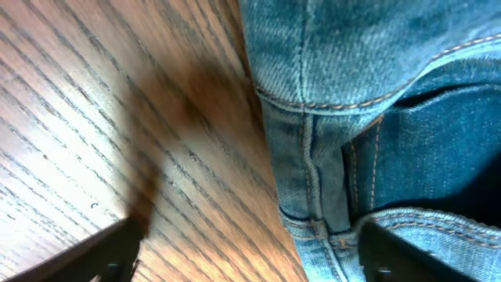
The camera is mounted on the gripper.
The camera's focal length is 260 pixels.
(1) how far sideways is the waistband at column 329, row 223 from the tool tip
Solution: right: 1in
